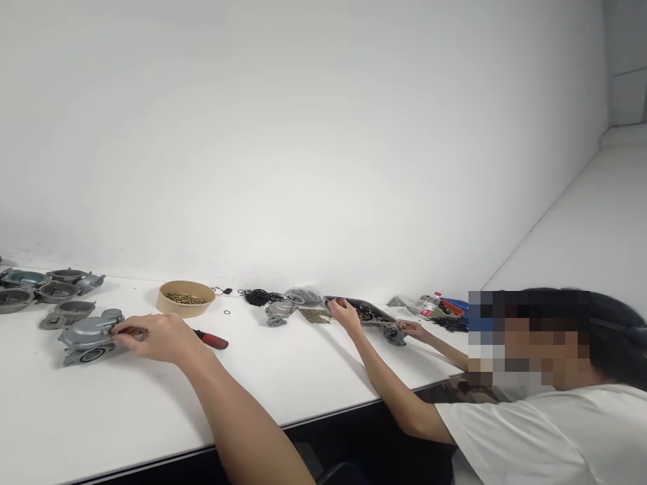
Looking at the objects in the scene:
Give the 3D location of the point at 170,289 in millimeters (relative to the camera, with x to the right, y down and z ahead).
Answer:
(-443, 182, 530)

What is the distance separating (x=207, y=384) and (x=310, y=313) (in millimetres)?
550

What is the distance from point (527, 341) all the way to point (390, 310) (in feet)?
1.795

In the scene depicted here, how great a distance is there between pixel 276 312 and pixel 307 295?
28.2cm

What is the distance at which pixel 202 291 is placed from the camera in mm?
597

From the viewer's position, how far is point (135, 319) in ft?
0.850

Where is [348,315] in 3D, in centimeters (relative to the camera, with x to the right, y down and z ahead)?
(6.9, 28.9, 65.6)

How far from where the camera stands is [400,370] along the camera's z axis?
28.59 inches

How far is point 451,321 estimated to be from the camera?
4.996ft

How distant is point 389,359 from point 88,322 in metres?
0.851

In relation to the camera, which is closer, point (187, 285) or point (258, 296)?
point (187, 285)

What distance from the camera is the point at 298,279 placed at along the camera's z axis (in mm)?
950

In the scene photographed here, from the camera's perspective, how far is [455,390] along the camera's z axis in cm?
125.0

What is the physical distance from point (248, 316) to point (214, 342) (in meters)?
0.184

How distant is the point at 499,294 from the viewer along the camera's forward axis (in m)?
0.690

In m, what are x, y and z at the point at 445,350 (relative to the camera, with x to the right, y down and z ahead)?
(0.426, 0.517, 0.858)

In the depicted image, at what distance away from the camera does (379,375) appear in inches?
20.77

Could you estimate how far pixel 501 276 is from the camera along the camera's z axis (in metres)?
2.058

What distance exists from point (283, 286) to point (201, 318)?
0.426 metres
